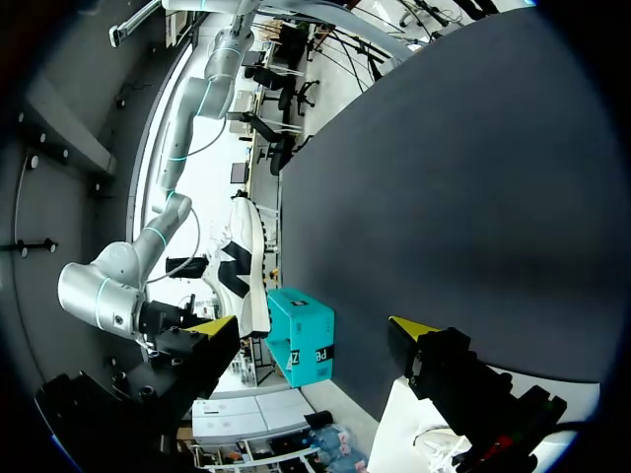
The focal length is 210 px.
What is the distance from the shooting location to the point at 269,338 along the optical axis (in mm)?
959

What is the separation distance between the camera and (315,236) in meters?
0.803

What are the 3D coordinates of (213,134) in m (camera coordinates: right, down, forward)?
(-1.725, -1.851, 2.954)

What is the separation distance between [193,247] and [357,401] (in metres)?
3.182

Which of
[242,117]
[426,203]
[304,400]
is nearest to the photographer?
[426,203]

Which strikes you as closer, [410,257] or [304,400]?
[410,257]

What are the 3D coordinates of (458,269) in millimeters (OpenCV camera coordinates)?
(253, 48, 296)

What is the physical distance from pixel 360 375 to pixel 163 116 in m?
4.391

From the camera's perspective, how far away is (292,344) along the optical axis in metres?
0.593

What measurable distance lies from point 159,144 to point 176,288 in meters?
2.500

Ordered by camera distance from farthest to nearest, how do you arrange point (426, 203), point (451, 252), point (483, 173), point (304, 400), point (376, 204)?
point (304, 400) > point (376, 204) > point (426, 203) > point (451, 252) > point (483, 173)

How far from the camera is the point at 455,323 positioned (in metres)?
0.290

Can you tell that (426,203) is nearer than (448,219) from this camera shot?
No

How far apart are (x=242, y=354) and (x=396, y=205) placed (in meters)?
3.489

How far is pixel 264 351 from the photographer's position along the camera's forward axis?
135.96 inches

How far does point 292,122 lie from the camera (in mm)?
3436

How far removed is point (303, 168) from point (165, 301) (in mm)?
3272

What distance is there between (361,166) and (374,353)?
0.514 m

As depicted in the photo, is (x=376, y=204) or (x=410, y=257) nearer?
(x=410, y=257)

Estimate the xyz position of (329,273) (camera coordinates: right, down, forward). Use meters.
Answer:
(0.056, 0.108, 0.702)

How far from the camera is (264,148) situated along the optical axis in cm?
280.7

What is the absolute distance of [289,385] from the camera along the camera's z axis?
119.70 inches

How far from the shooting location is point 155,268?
2661 mm
